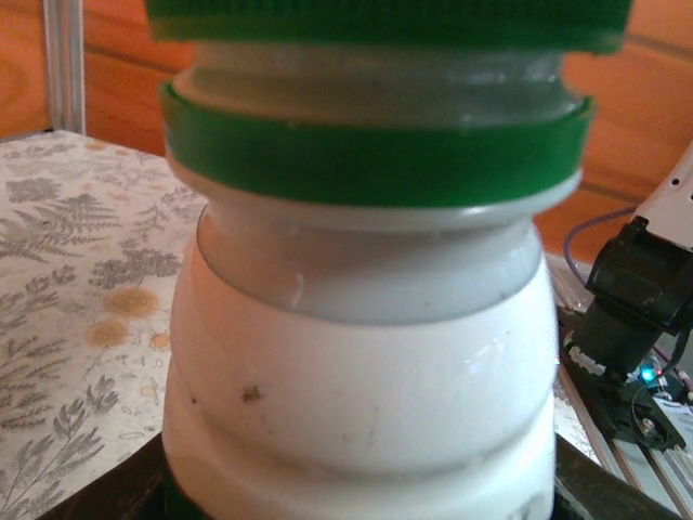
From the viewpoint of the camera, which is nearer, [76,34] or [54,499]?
[54,499]

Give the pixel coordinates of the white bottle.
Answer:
[357, 379]

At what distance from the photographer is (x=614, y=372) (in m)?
0.39

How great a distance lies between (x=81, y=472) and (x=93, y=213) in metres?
0.31

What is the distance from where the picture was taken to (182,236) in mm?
456

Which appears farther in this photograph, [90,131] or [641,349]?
[90,131]

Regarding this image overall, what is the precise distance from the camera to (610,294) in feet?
1.22

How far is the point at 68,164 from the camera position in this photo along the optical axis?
0.55 meters

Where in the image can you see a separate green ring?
(379, 152)

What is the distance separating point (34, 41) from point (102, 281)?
19.31 inches

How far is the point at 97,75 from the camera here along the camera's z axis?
0.67m

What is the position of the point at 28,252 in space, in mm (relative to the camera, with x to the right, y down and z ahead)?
(-277, -5, 363)

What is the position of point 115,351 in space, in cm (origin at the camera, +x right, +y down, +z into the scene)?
(-16.2, 6.5, 29.3)

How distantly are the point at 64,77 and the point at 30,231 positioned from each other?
396 millimetres

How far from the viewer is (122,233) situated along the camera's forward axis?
431mm

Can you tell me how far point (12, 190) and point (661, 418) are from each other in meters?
0.67

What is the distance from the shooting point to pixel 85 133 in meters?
0.71

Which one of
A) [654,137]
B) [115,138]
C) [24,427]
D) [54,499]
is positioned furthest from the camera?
[115,138]

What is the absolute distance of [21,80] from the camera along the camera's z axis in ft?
2.00
